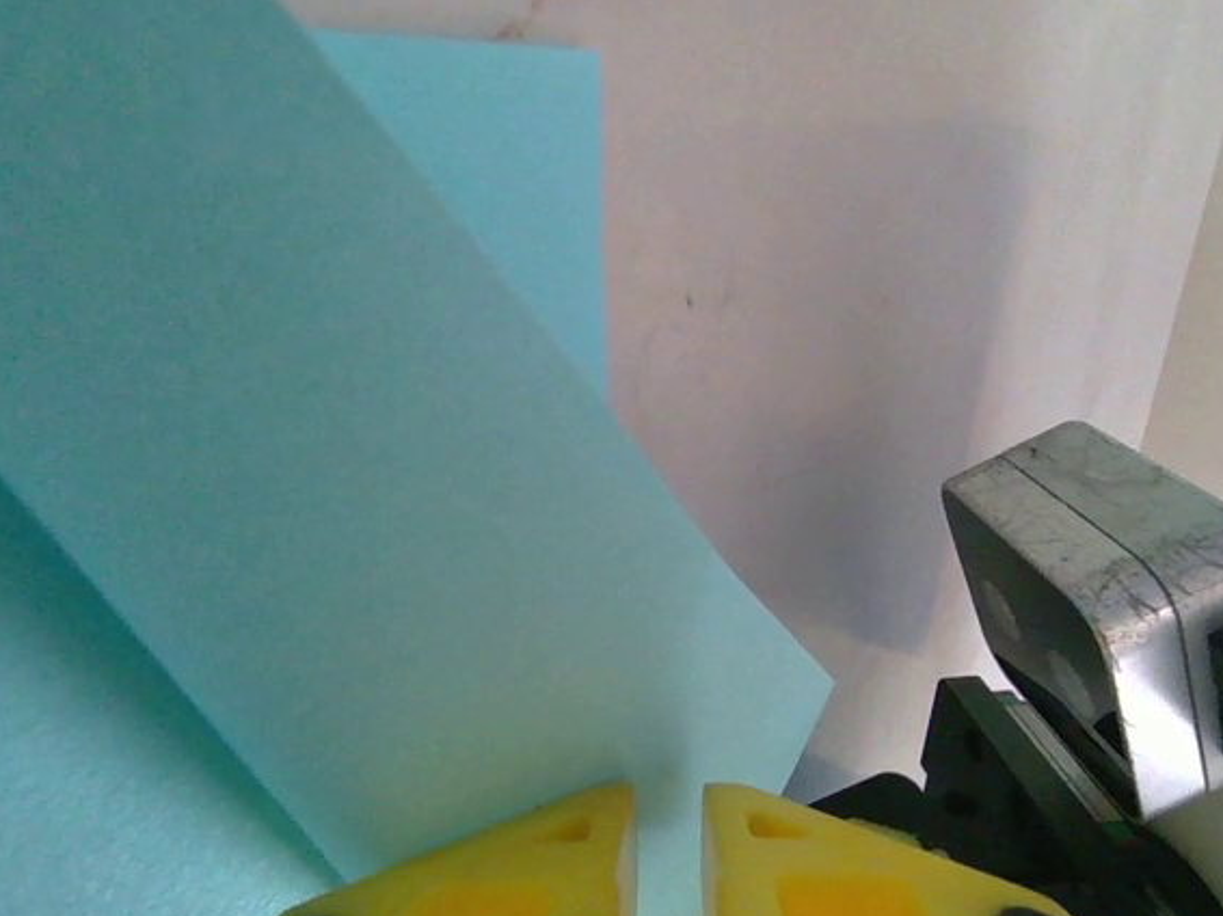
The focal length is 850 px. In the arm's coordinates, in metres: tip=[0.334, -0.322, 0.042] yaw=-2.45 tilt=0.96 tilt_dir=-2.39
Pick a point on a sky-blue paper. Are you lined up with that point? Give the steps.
Sky-blue paper: at (318, 452)
Where the gripper would land, going straight down: (643, 814)
Gap right in the picture ≈ -0.026 m
Gap up in the picture ≈ 0.049 m
Picture right, in the arm's axes = (cos(yaw), sin(yaw)) = (cos(-2.45), sin(-2.45)) = (-0.770, -0.638)
Picture up, in the arm's axes = (-sin(yaw), cos(yaw)) = (0.638, -0.770)
Move = gap right × picture right + gap up × picture up = -0.026 × (-0.770, -0.638) + 0.049 × (0.638, -0.770) = (0.051, -0.021) m
New position = tip + move = (0.334, -0.322) + (0.051, -0.021) = (0.385, -0.343) m
Length of the move = √(0.051² + (-0.021)²) = 0.055 m
Lined up (within 0.02 m)? 0.055 ≥ 0.02, so no
